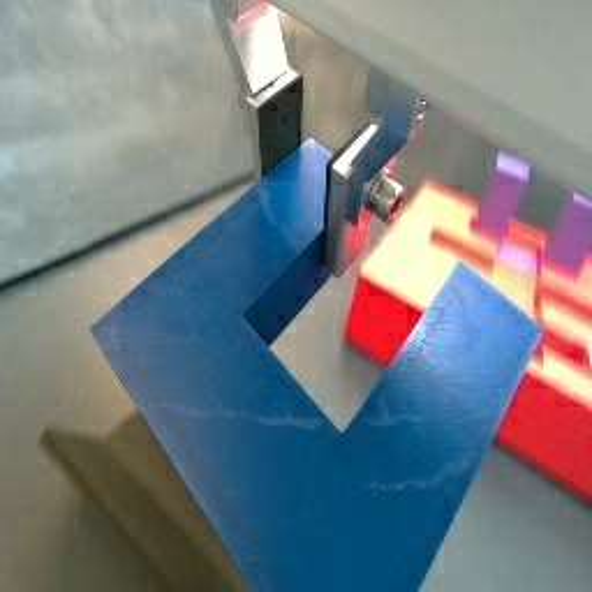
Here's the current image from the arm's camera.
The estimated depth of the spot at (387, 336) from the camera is 28.8 centimetres.
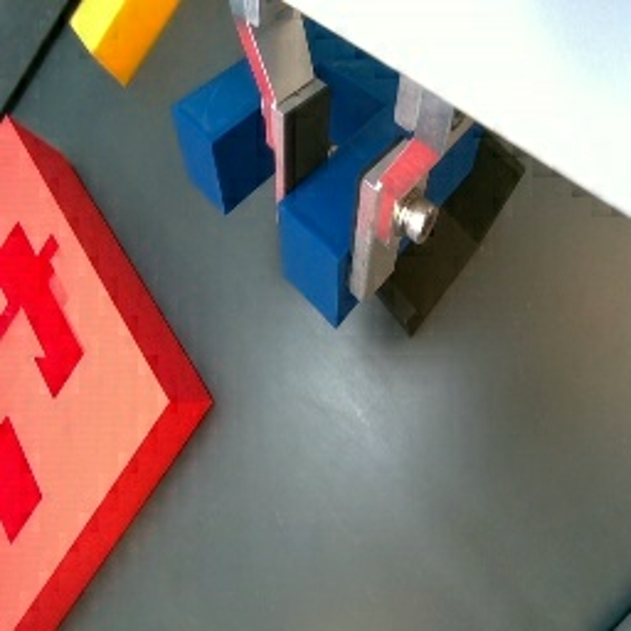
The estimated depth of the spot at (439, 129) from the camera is 10.8 centimetres.
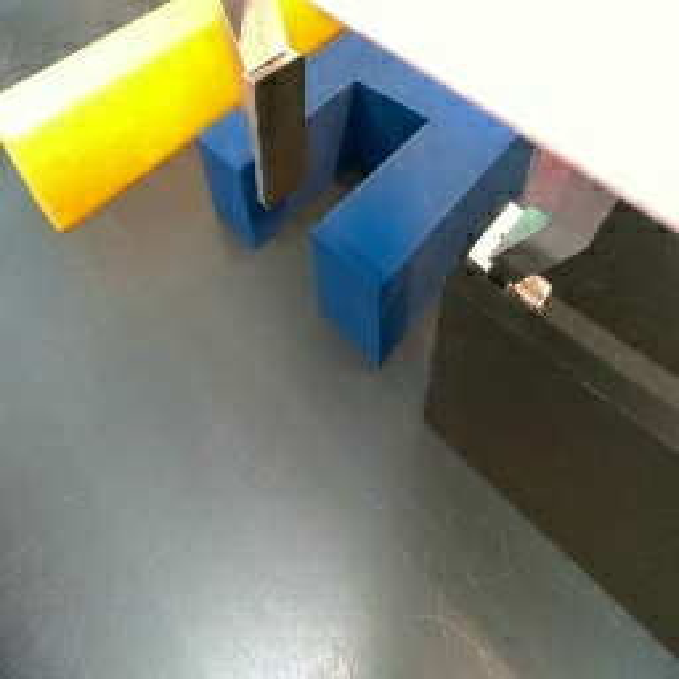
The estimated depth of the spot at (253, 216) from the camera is 17.0 centimetres.
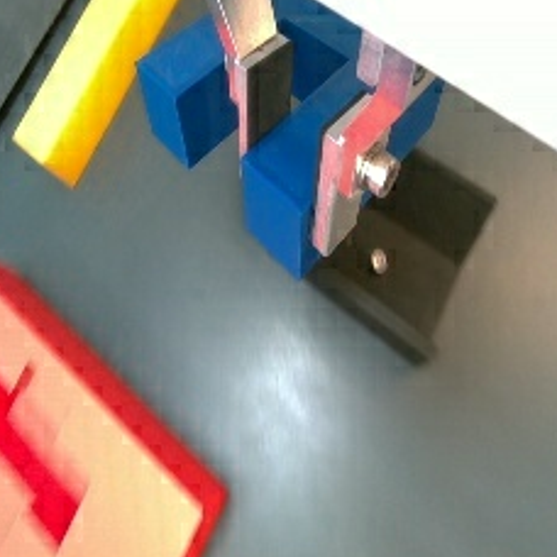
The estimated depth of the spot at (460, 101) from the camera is 28.1 centimetres.
